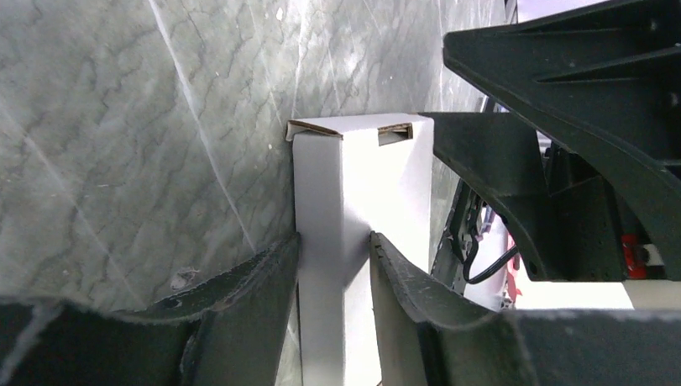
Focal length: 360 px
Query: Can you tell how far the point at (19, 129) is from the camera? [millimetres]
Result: 75
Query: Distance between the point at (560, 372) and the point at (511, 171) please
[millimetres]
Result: 195
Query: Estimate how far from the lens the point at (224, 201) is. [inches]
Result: 4.8
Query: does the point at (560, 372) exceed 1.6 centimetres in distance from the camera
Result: yes
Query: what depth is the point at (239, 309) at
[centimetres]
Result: 7.6
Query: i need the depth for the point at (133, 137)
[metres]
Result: 0.094
